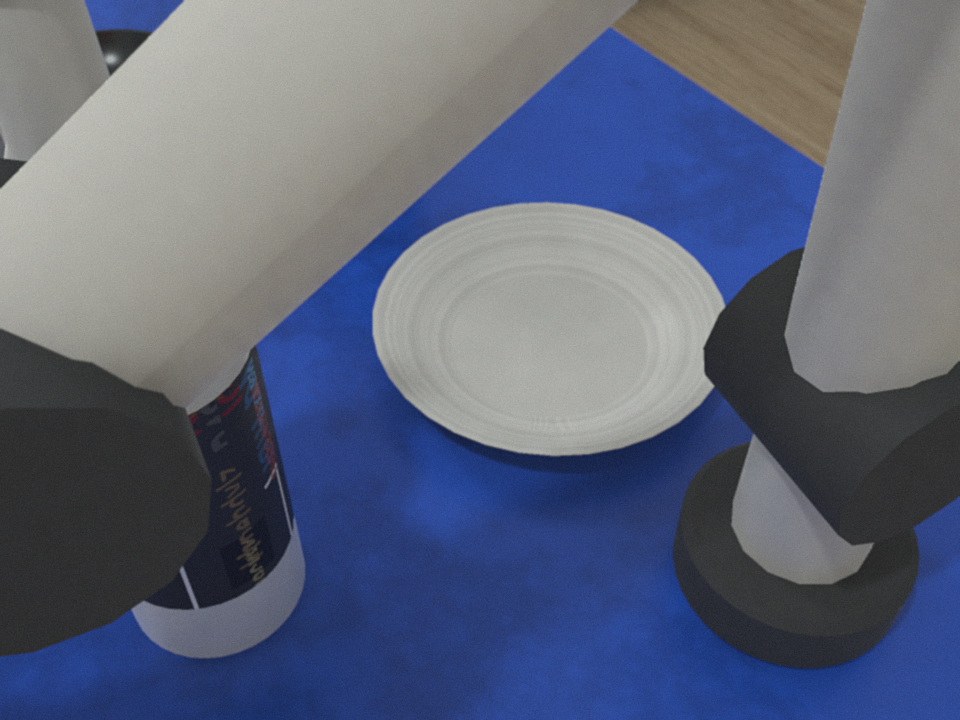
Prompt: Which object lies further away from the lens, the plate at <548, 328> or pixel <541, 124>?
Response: pixel <541, 124>

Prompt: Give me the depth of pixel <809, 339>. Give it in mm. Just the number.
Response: 346

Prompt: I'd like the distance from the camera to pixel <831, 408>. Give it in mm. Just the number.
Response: 349

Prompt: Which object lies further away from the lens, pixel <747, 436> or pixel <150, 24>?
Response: pixel <150, 24>

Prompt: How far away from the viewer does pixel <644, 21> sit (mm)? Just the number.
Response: 2523

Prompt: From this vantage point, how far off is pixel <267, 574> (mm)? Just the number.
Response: 422

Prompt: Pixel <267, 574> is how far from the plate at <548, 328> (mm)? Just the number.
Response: 218

